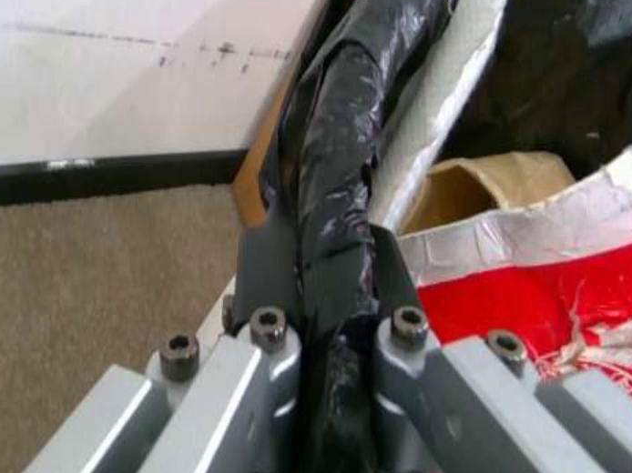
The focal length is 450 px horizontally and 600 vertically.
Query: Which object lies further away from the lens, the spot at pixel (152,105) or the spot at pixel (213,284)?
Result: Looks like the spot at pixel (213,284).
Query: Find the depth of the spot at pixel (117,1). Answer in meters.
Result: 0.402 m, roughly.
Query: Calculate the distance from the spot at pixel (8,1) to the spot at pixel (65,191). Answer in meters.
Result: Around 0.213 m, point to point.
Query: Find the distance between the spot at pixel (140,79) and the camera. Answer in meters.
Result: Close to 0.479 m.
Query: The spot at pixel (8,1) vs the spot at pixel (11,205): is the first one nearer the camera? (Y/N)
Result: Y
